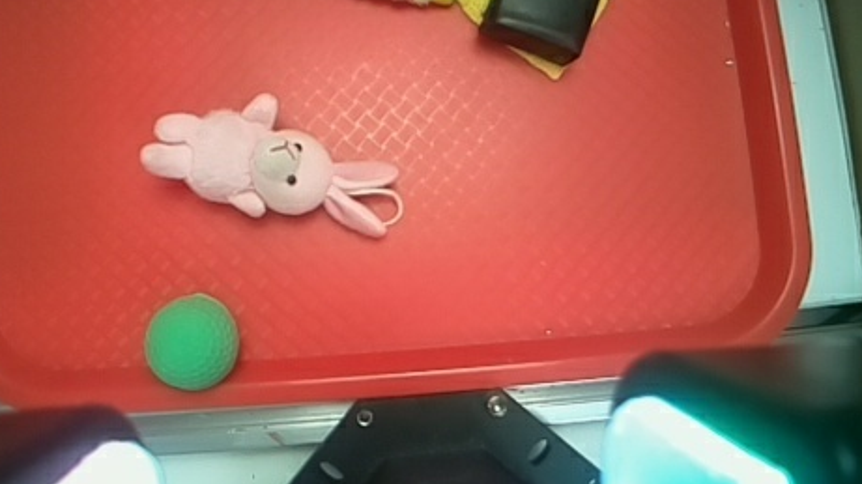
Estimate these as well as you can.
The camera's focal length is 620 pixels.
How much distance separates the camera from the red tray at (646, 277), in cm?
29.3 centimetres
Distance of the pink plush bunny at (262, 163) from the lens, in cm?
26.5 centimetres
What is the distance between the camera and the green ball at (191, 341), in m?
0.263 metres
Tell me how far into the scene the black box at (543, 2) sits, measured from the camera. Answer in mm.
275 millimetres
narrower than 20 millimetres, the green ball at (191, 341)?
nope
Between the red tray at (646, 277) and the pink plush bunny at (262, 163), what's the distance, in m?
0.187 metres
